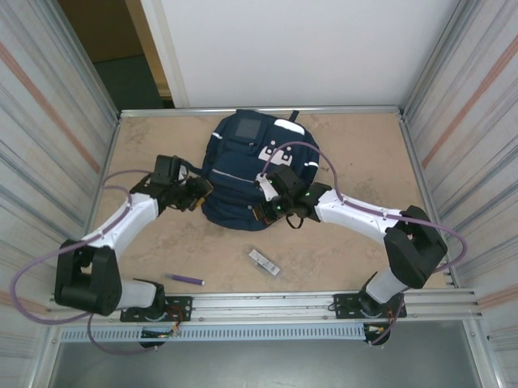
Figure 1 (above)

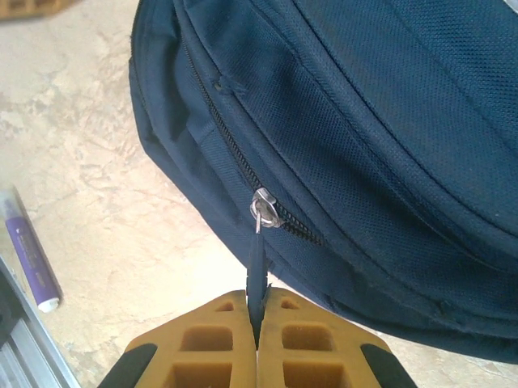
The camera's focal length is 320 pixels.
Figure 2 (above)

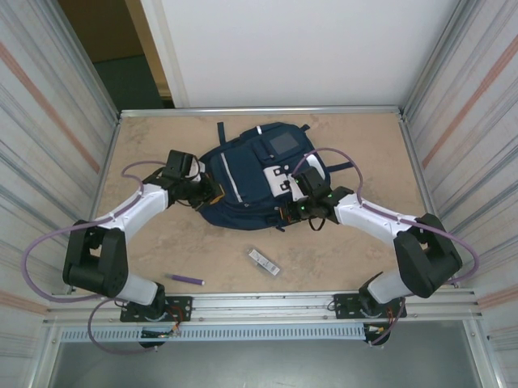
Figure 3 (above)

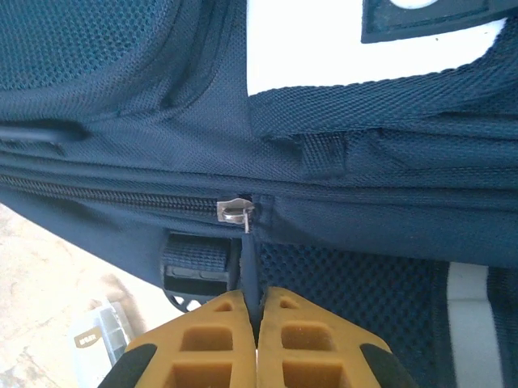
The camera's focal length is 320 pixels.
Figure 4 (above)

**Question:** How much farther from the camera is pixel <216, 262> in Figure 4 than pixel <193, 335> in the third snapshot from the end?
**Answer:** 50 mm

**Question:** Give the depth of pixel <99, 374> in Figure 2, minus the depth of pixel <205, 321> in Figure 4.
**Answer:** 176 mm

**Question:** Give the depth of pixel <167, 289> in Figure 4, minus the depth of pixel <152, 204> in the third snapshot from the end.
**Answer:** -118 mm

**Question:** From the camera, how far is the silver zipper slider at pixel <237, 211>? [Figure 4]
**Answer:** 112 mm

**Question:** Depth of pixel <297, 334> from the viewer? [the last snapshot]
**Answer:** 73 mm

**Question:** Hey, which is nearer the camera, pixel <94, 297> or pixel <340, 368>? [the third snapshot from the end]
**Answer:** Pixel <340, 368>

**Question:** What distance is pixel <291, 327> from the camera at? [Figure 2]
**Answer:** 71 mm

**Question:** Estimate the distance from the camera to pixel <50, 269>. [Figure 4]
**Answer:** 237 mm

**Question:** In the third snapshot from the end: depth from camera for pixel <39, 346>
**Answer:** 281 mm

